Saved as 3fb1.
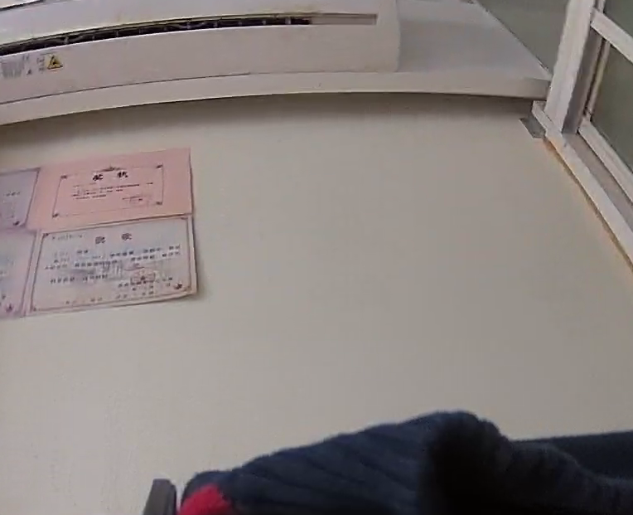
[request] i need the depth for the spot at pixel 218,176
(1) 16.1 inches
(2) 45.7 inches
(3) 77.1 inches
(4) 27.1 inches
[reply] (2)
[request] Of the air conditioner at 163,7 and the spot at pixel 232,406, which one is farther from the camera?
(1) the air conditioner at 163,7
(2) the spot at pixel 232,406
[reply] (1)
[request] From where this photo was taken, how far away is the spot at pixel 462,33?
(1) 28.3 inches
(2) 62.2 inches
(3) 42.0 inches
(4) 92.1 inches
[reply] (2)
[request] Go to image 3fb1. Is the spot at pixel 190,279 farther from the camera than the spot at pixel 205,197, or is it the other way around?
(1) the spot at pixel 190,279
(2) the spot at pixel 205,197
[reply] (2)
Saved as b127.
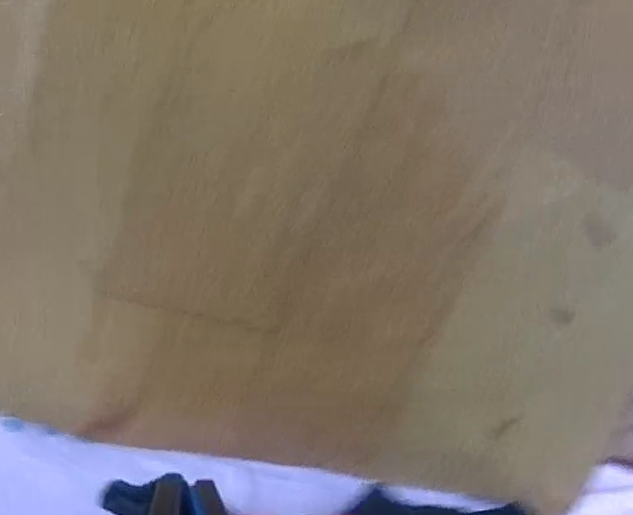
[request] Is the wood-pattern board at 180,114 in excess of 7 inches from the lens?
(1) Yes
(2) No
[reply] (1)
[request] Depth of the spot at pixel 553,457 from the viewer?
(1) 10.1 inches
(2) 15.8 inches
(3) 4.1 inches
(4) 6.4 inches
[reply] (2)
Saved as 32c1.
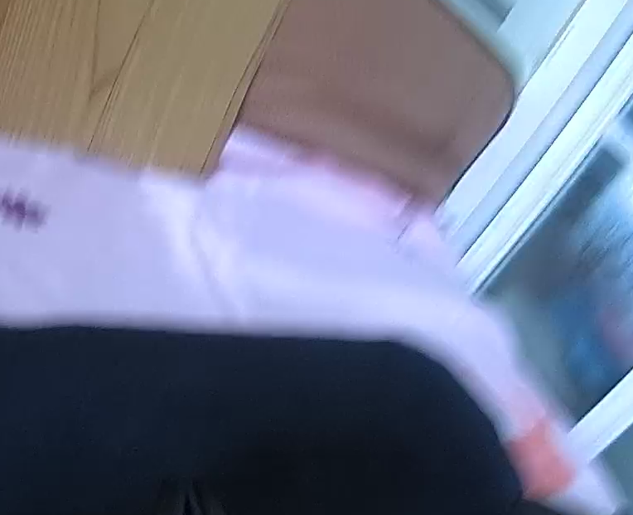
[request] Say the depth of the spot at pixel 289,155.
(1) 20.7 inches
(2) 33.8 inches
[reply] (1)
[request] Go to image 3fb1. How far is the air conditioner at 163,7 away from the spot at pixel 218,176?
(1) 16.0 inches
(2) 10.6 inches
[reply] (1)
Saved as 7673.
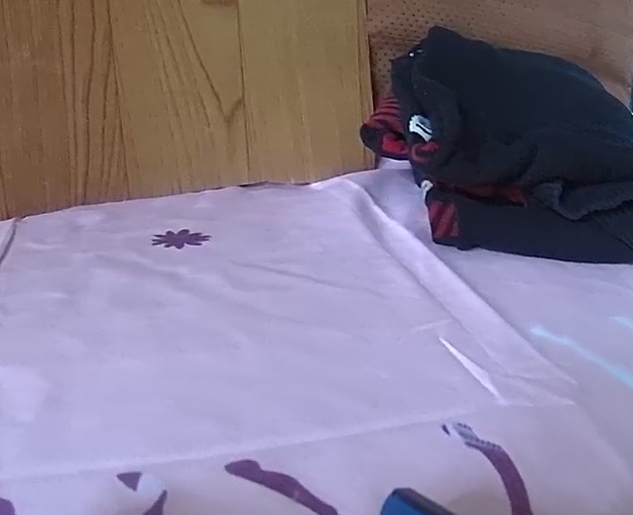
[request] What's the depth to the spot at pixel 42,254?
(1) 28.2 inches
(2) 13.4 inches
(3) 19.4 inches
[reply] (2)
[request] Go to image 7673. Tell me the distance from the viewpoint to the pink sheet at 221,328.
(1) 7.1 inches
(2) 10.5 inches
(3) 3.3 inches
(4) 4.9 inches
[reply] (2)
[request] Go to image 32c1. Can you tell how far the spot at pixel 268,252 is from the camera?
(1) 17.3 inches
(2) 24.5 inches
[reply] (1)
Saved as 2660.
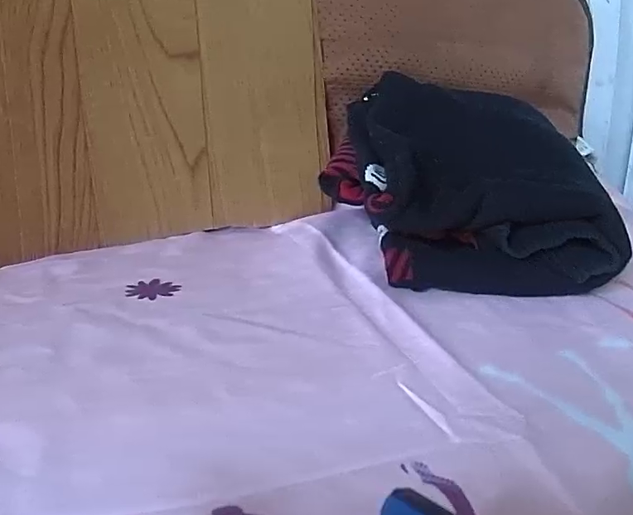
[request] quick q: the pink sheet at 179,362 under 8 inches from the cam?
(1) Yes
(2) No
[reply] (2)
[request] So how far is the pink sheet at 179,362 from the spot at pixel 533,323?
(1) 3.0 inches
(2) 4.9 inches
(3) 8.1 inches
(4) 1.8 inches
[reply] (3)
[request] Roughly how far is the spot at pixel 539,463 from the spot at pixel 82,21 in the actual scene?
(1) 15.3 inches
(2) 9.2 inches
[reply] (1)
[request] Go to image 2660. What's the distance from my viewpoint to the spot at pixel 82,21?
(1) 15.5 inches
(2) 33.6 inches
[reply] (1)
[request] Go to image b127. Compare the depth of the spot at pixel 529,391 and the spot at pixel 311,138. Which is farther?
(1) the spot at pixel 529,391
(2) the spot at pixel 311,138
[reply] (1)
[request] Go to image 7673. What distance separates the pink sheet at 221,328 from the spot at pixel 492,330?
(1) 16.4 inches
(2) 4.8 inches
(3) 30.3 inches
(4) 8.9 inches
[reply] (2)
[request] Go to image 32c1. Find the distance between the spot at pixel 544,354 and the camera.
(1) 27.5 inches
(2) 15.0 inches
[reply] (1)
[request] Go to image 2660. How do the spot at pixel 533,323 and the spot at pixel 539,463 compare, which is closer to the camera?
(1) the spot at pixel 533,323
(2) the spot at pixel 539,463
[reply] (2)
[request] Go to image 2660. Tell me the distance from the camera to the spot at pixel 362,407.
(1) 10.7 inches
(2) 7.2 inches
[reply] (1)
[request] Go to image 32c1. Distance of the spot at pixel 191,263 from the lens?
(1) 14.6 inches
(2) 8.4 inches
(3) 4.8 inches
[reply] (1)
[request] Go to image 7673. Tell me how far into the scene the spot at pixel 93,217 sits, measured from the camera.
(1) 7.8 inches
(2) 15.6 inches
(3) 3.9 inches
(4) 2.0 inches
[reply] (2)
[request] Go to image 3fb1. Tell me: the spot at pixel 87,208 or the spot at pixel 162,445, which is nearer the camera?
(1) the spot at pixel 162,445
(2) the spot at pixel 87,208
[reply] (1)
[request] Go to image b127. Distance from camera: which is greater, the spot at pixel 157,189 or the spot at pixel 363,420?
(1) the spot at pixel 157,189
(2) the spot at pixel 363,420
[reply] (2)
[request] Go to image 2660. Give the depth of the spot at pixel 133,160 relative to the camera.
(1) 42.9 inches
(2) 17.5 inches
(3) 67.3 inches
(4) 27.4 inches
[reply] (2)
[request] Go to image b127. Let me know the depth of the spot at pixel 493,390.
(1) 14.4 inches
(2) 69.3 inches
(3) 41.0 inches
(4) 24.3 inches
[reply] (1)
